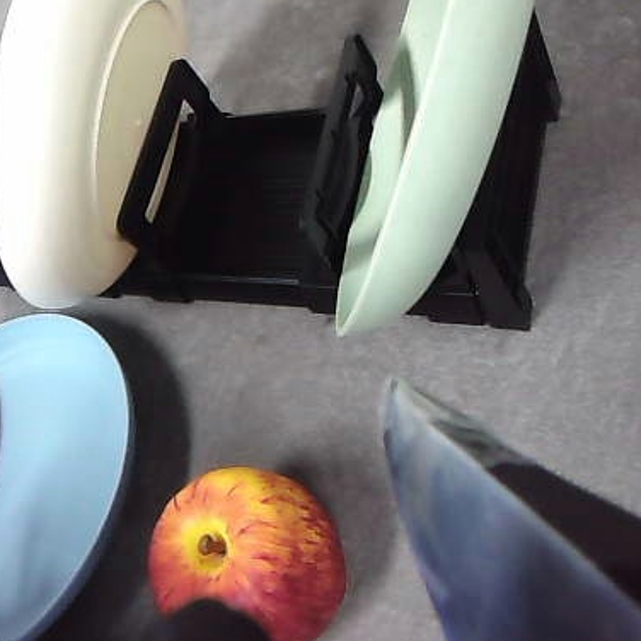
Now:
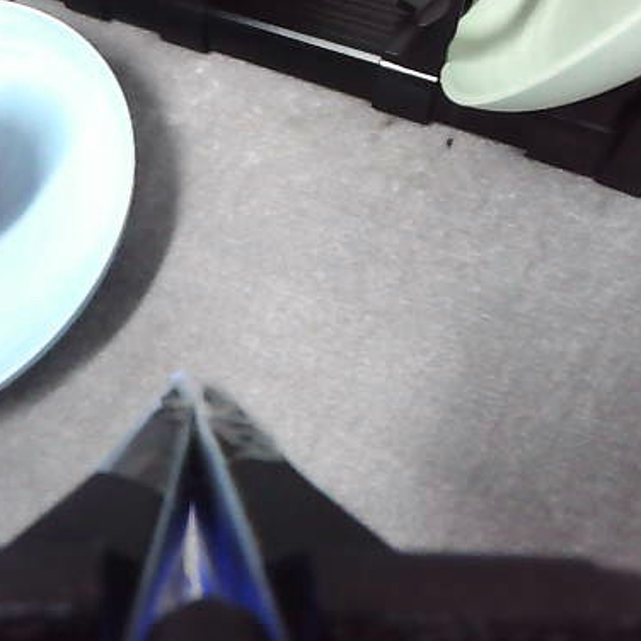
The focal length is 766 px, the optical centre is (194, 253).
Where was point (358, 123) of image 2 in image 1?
[308, 327]
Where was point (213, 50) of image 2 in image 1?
[194, 299]
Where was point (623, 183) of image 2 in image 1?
[507, 325]
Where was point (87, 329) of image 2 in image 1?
hidden
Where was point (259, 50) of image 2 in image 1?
[222, 292]
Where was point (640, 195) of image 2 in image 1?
[527, 328]
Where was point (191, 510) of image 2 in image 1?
on the gripper
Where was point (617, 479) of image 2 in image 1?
hidden
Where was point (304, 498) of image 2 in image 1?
on the gripper
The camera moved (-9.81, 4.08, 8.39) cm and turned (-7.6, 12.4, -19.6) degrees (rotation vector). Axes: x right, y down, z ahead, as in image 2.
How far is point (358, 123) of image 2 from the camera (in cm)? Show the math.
In image 1: (308, 327)
Lens distortion: small
Corrected for the turn = (308, 327) rotated by (7.6, -12.4, 19.6) degrees = (130, 232)
Shift in x = 130 − 358 = -228 px
Pixels from centre = 130 − 194 = -64 px
Depth = (focal length × move right − pixels from centre × move ahead) / shift = (766 × (-9.81) − (-64) × 8.39) / (-228) = (-7514.46 − (-536.96)) / (-228) = -6977.5 / (-228) = 30.6 cm
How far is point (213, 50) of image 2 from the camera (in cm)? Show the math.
In image 1: (194, 299)
Lens distortion: small
Corrected for the turn = (194, 299) rotated by (7.6, -12.4, 19.6) degrees = (30, 167)
Shift in x = 30 − 213 = -183 px
Pixels from centre = 30 − 194 = -164 px
Depth = (focal length × move right − pixels from centre × move ahead) / shift = (766 × (-9.81) − (-164) × 8.39) / (-183) = (-7514.46 − (-1375.96)) / (-183) = -6138.5 / (-183) = 33.5 cm
